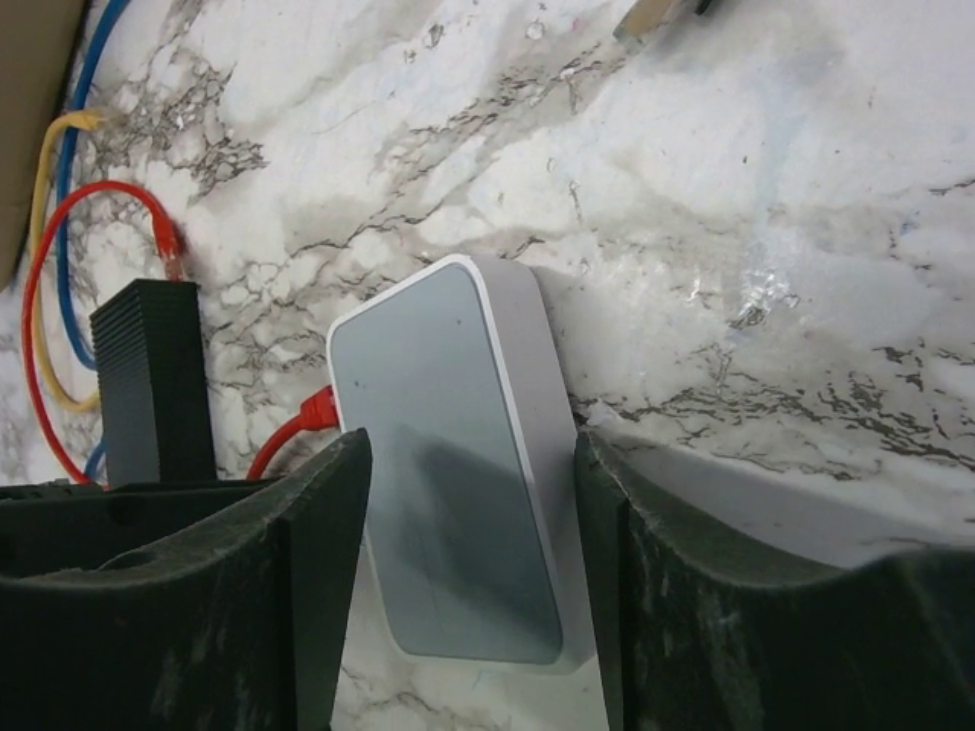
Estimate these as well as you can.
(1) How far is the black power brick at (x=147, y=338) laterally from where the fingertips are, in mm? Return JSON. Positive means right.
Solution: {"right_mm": -153}
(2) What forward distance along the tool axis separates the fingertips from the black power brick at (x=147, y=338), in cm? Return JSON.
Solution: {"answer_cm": 10.7}
